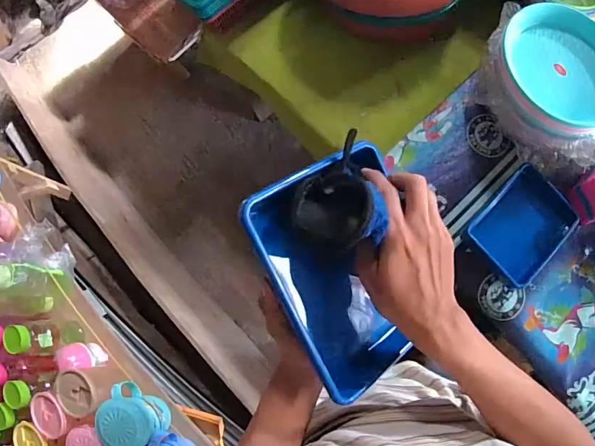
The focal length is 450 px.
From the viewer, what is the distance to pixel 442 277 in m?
0.39

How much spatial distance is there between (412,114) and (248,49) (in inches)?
18.30

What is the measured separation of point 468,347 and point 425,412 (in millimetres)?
115

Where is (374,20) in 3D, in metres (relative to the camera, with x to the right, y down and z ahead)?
(0.199, -0.535, 1.072)

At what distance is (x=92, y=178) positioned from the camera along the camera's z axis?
60.76 inches

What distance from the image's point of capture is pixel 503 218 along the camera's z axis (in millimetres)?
867

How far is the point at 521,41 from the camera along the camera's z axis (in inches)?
32.25

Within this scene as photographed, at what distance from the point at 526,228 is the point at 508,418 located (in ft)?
2.02

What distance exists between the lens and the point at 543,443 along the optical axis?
334 mm

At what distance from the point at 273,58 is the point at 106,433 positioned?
3.082ft

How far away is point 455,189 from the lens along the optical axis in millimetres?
938

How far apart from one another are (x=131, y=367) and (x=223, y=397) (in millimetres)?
446

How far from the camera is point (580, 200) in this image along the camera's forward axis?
0.85m

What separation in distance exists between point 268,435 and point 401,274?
0.739 ft

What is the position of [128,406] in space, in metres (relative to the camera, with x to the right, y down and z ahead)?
(-0.293, 0.313, 0.677)

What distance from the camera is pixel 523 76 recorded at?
2.656ft

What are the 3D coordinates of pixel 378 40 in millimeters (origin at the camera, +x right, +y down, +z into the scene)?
(205, -467, 1054)

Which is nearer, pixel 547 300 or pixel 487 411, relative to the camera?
pixel 487 411

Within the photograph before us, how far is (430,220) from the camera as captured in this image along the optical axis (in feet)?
1.27
